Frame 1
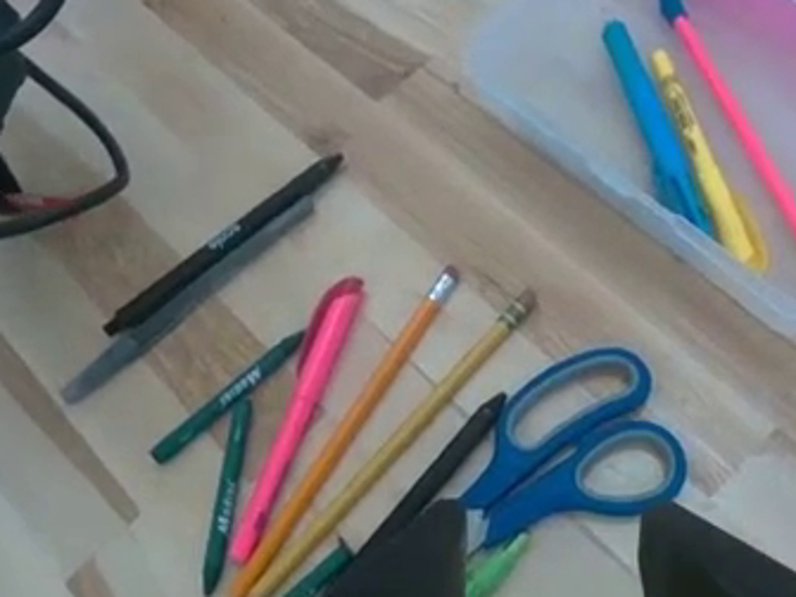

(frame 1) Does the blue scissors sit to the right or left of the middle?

right

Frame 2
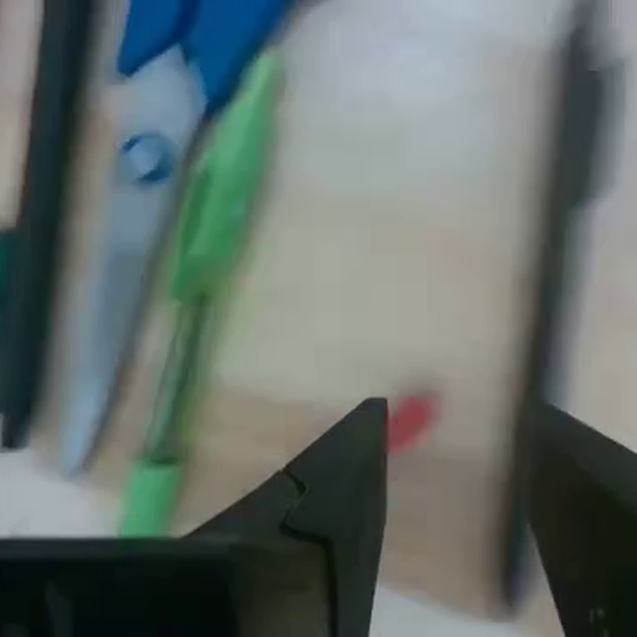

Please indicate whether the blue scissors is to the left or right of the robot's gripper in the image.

left

